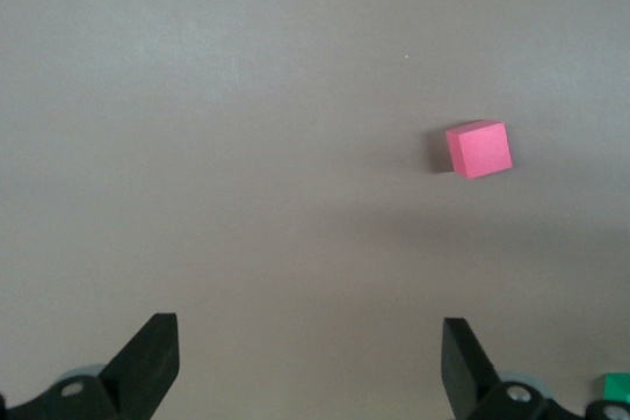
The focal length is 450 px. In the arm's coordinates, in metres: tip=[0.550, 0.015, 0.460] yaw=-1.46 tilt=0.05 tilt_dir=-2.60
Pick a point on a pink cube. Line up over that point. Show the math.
Pink cube: pixel (478, 144)
Going straight down, the gripper lands at: (325, 174)
Offset right in the picture ≈ 0.194 m
Offset up in the picture ≈ 0.042 m
Picture right, in the arm's axes = (cos(yaw), sin(yaw)) = (cos(-1.46), sin(-1.46)) = (0.111, -0.994)
Picture up, in the arm's axes = (-sin(yaw), cos(yaw)) = (0.994, 0.111)
Move = offset right × picture right + offset up × picture up = 0.194 × (0.111, -0.994) + 0.042 × (0.994, 0.111) = (0.063, -0.188) m
Goal = tip + move = (0.550, 0.015) + (0.063, -0.188) = (0.613, -0.173) m
Distance to move = √(0.063² + (-0.188)²) = 0.198 m
Lined up before moving (within 0.02 m)? 0.198 ≥ 0.02, so no
